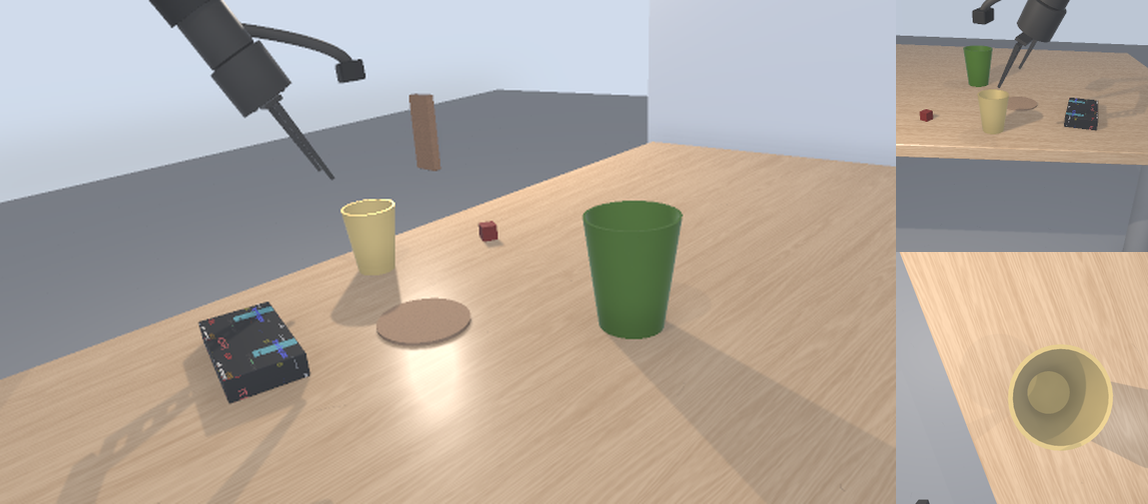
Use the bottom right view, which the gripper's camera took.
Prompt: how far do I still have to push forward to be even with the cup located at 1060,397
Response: Approximately 13.3 cm

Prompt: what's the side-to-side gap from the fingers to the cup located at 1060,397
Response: Right by 1.0 cm

